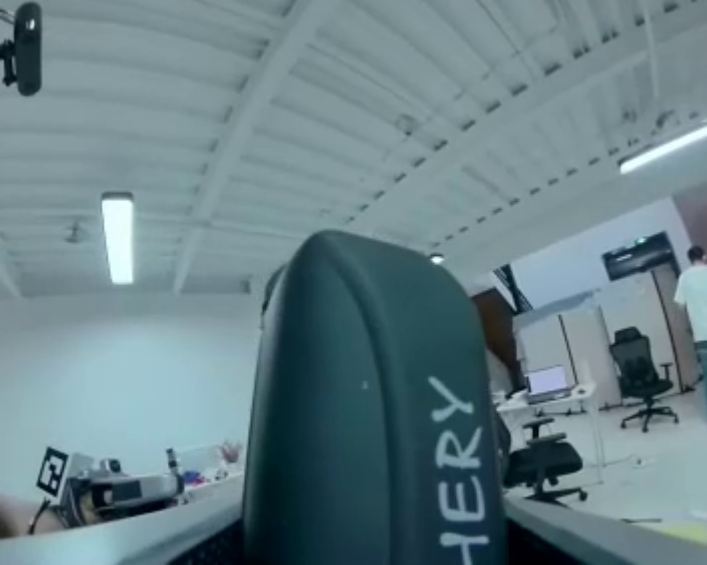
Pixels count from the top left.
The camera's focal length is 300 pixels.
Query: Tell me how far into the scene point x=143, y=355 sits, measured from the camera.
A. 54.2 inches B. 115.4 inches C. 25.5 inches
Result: B. 115.4 inches
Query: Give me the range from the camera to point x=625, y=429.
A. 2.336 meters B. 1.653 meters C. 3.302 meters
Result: A. 2.336 meters
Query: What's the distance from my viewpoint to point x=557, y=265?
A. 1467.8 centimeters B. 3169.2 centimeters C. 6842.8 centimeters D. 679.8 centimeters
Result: D. 679.8 centimeters
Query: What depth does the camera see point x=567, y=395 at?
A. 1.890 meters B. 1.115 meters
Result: A. 1.890 meters
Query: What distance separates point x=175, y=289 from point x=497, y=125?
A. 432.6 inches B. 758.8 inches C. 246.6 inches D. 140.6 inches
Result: D. 140.6 inches
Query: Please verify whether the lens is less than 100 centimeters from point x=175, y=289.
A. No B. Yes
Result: A. No
